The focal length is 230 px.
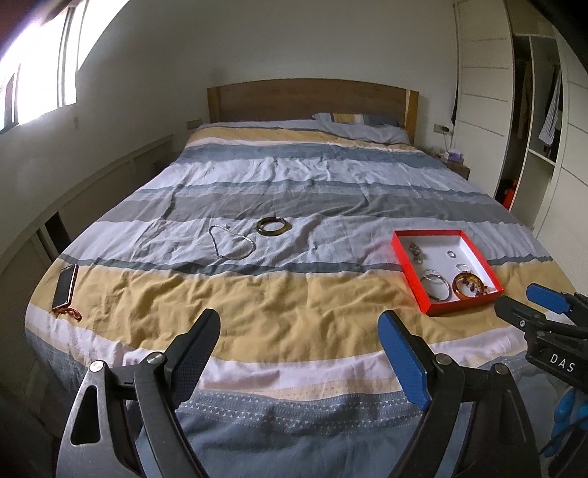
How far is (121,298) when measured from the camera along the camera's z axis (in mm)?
344

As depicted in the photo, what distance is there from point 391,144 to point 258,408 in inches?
67.62

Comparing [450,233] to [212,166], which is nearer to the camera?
[450,233]

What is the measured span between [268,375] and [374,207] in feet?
1.736

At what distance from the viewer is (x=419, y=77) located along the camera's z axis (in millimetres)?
1388

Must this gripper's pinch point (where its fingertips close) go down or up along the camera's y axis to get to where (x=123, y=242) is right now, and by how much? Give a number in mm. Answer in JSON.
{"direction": "up", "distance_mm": 56}

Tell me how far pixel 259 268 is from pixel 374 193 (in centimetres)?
48.3

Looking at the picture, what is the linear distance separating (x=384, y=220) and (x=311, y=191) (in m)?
0.257

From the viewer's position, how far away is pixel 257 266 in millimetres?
429

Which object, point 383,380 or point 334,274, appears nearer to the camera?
point 383,380

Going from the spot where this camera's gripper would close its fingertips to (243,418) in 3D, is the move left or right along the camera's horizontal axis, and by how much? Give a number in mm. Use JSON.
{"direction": "left", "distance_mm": 60}

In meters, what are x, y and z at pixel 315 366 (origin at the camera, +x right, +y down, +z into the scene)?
(0.023, 0.152, 0.268)

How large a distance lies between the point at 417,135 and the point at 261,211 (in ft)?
6.406

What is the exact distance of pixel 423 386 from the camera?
0.060 metres

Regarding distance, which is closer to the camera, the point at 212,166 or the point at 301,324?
the point at 301,324

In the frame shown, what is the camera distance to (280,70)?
1.460 meters

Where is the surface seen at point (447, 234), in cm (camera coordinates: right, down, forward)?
(36.7, -3.9, 47.0)

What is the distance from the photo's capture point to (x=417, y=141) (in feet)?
5.830

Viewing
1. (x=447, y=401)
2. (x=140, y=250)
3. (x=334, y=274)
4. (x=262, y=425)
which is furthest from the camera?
(x=140, y=250)

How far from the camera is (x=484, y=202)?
2.251 feet

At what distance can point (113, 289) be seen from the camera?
0.354 meters

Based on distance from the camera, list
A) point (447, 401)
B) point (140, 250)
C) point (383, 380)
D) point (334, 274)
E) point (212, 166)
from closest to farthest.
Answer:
point (447, 401)
point (383, 380)
point (334, 274)
point (140, 250)
point (212, 166)

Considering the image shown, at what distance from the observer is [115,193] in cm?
117.8

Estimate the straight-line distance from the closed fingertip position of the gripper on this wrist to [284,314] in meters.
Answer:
0.217

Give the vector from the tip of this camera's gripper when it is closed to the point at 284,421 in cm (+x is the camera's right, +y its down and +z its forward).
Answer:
(-1.5, 15.0, 6.3)

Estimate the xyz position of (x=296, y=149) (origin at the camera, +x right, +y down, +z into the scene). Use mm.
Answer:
(-14, -560, 1174)

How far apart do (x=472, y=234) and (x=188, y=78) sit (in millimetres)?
2332
